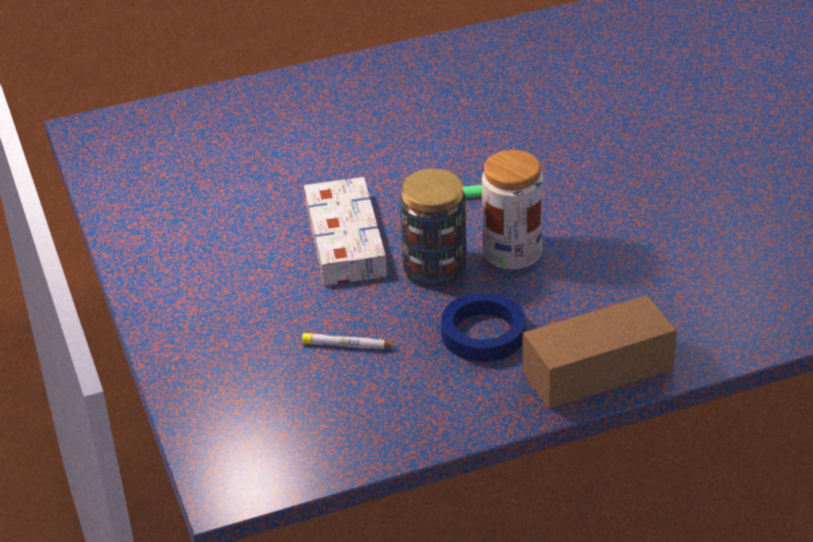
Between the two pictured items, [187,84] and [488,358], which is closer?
[488,358]

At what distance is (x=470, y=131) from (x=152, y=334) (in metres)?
0.610

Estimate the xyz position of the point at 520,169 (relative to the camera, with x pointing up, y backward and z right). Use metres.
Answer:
(0.131, -2.193, 0.147)

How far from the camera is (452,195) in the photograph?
2171 mm

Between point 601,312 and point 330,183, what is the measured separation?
0.478 metres

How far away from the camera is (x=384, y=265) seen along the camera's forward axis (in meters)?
2.253

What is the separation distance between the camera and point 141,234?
235.9 centimetres

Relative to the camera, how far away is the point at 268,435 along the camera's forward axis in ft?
6.695

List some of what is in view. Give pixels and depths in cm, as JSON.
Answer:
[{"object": "box", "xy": [345, 231], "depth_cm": 228.5}]

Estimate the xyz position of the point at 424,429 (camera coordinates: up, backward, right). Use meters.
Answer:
(-0.191, -2.039, 0.022)

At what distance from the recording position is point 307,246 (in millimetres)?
2324

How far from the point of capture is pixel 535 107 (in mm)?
2566

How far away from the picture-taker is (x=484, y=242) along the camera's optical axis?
2.265m

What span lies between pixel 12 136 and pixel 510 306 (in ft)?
2.166

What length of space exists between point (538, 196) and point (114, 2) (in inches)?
94.24

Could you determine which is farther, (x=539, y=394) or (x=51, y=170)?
(x=51, y=170)

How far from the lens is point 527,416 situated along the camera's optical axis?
80.72 inches

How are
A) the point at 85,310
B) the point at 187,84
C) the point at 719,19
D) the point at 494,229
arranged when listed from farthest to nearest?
the point at 187,84
the point at 85,310
the point at 719,19
the point at 494,229
